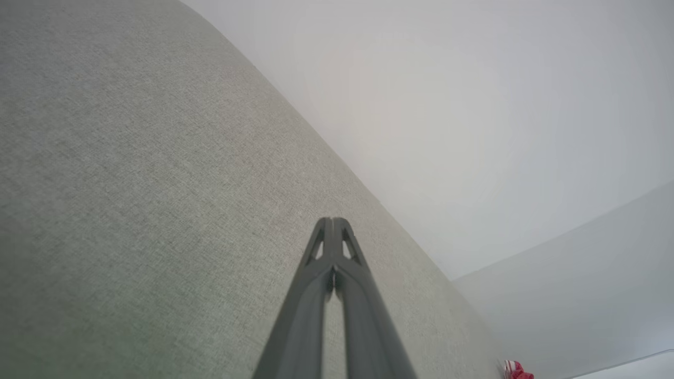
measured distance pixel x=167, y=236 to pixel x=100, y=189 (centimeters):
4.8
estimated depth of pixel x=159, y=140 (centimeters):
20.3
pixel x=167, y=236 camera depth (centimeters):
16.8
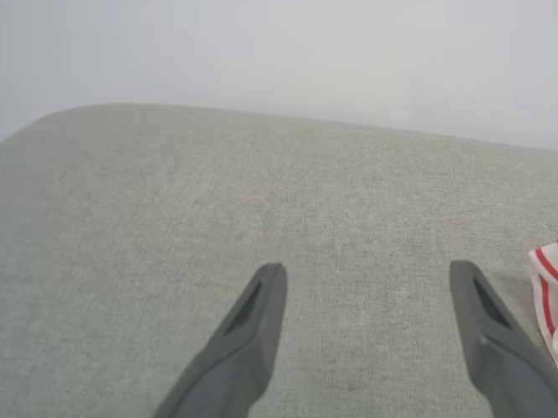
measured distance pixel x=4, y=381 to pixel x=28, y=159 (centimeters):
21.5
estimated depth of pixel x=28, y=159 (centimeters):
37.4
pixel x=451, y=381 camera depth (centimeters):
18.8
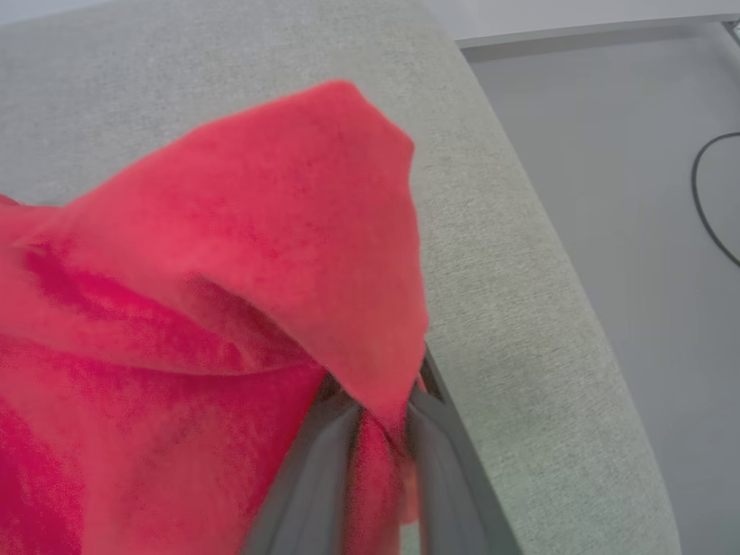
measured distance pixel x=81, y=160 to pixel x=567, y=328 (centimeters):
27.0
estimated depth of pixel x=314, y=52 (centimeters):
24.9
pixel x=319, y=37 camera depth (centimeters):
25.6
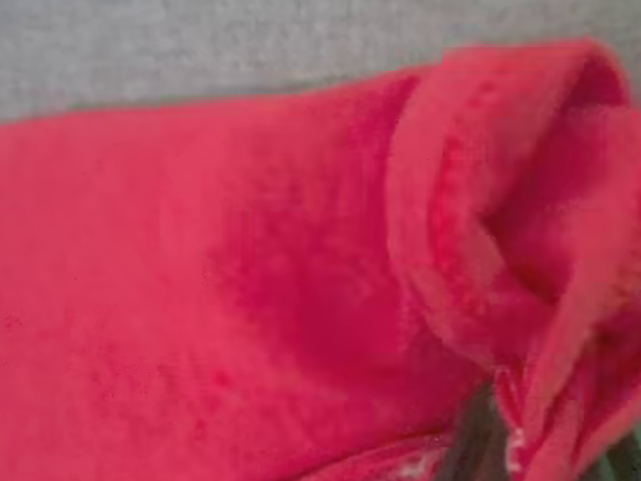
measured distance pixel x=512, y=315 to pixel x=160, y=437 (centimeters):
5.6
estimated depth of pixel x=332, y=133 (centimeters):
9.2
pixel x=160, y=28 camera depth (centimeters):
11.4
